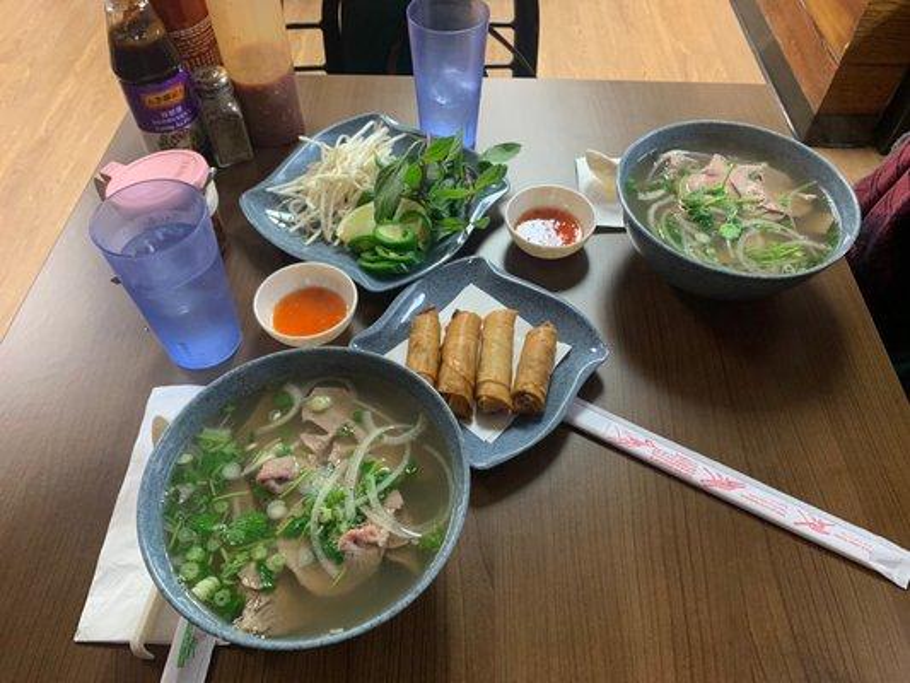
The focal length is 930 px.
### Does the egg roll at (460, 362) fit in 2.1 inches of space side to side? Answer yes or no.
yes

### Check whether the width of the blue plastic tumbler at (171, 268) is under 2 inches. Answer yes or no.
no

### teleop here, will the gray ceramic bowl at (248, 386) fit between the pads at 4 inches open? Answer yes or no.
no

